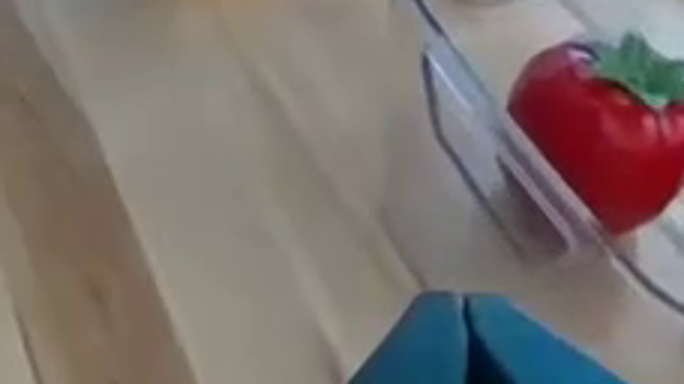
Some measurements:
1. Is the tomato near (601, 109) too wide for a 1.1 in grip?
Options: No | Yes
Yes
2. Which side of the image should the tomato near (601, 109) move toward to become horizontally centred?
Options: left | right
left
